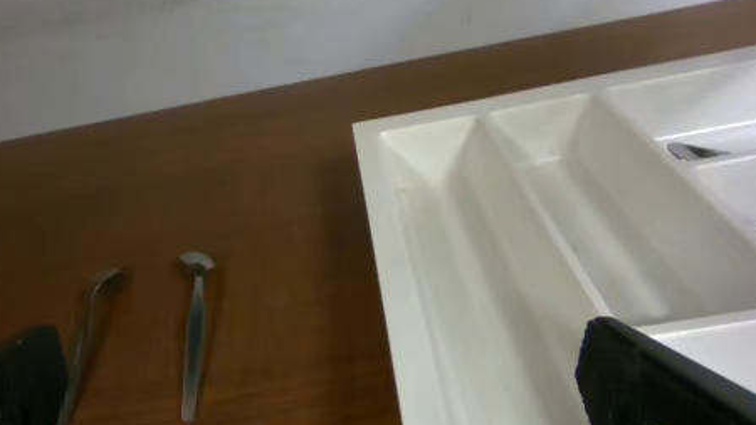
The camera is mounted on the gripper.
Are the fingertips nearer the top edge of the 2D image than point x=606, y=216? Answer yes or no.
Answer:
No
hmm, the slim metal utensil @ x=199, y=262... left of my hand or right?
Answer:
Left
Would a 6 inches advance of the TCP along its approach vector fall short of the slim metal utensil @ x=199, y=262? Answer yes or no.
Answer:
Yes
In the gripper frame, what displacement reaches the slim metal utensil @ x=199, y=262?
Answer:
Left: 3.6 inches, down: 6.6 inches, forward: 9.7 inches
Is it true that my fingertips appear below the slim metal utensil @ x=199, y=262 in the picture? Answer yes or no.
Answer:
Yes
